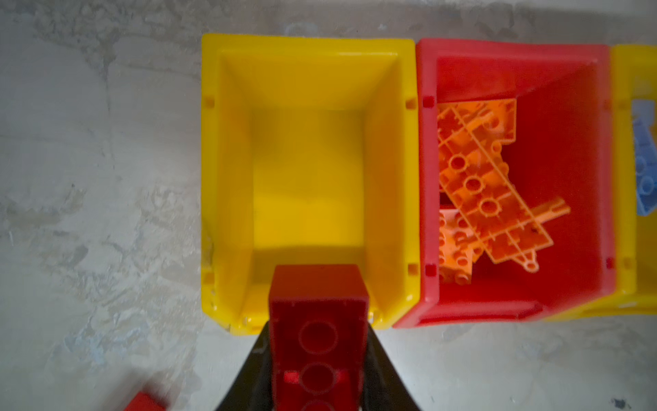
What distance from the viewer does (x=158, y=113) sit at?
0.651 feet

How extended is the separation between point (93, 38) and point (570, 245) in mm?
393

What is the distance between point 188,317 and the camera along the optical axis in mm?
199

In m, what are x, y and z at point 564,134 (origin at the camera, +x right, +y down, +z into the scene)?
(0.167, -0.040, 0.154)

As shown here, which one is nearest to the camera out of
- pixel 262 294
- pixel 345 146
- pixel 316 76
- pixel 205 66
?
pixel 205 66

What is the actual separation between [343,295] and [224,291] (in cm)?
8.7

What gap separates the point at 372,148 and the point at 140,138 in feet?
0.645

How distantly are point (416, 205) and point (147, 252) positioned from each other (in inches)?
8.53

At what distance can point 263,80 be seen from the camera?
15.2 centimetres

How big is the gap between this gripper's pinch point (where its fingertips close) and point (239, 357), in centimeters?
14.9

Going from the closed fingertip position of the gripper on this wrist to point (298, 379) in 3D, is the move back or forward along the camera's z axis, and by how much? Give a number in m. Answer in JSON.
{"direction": "back", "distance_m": 0.018}

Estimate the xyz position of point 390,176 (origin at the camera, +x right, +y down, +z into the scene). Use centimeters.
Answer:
(4.8, -1.3, 14.9)

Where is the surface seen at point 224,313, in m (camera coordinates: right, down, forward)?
(-0.053, 0.062, 0.133)

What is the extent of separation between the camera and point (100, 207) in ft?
0.641

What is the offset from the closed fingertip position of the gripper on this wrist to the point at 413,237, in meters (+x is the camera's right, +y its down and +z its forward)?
(0.056, -0.030, 0.036)

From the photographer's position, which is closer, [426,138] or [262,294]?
[426,138]

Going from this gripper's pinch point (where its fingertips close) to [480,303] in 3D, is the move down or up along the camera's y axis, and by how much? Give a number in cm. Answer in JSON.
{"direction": "down", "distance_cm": 2.1}

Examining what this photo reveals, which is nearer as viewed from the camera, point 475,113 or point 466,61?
point 466,61

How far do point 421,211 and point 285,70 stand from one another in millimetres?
113

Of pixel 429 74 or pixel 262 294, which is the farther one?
pixel 262 294

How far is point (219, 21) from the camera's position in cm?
20.1

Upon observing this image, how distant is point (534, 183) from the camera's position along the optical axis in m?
0.174

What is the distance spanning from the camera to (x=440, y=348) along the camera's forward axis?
0.213 metres

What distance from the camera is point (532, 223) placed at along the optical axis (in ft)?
0.456

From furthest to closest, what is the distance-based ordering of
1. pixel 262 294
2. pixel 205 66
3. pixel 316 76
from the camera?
pixel 262 294 → pixel 316 76 → pixel 205 66

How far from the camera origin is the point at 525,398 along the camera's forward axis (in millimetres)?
218

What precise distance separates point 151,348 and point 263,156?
182 millimetres
